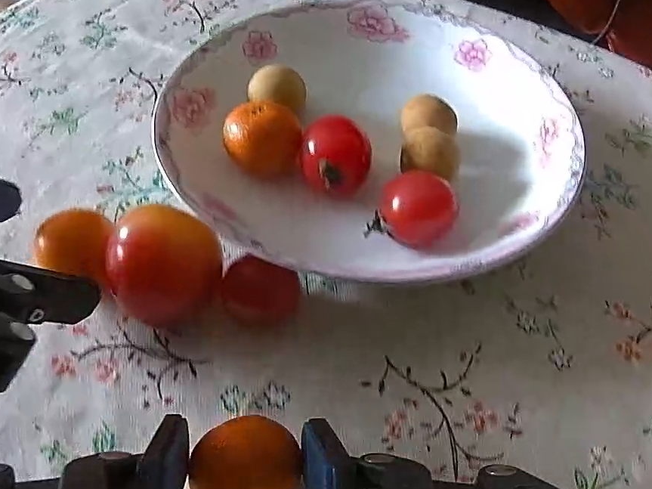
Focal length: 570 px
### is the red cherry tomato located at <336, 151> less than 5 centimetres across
Yes

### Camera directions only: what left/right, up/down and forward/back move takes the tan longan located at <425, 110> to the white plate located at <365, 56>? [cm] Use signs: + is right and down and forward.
(-1.3, -4.7, 4.9)

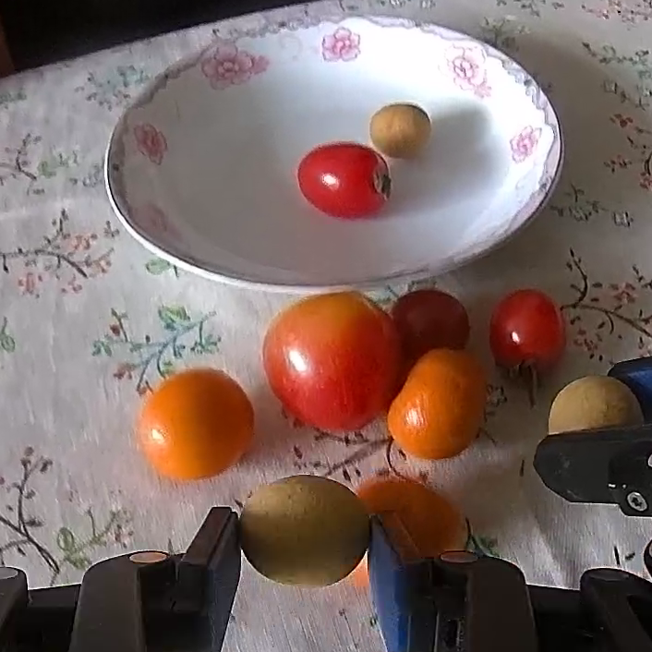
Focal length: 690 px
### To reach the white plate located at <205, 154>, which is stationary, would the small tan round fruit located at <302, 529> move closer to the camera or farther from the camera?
farther

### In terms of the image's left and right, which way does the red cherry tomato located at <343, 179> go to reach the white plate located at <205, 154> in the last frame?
left

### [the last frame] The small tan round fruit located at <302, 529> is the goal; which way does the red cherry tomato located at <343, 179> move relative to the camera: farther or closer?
closer

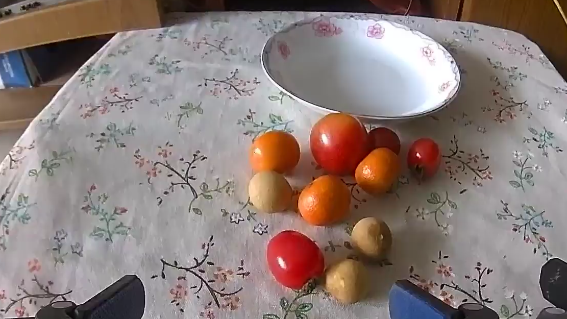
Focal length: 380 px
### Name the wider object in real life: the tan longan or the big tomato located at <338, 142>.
big tomato

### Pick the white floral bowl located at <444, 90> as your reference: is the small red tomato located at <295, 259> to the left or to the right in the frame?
left

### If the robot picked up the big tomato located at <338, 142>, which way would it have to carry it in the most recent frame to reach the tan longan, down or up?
down

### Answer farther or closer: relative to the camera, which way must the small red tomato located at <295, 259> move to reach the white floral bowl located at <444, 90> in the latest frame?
farther

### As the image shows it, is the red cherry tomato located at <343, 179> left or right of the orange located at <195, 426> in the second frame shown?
right

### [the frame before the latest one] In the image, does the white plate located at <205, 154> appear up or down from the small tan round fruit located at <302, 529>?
up

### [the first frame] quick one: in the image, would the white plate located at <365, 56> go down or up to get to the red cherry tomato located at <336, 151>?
down

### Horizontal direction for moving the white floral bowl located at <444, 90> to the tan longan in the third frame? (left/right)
left

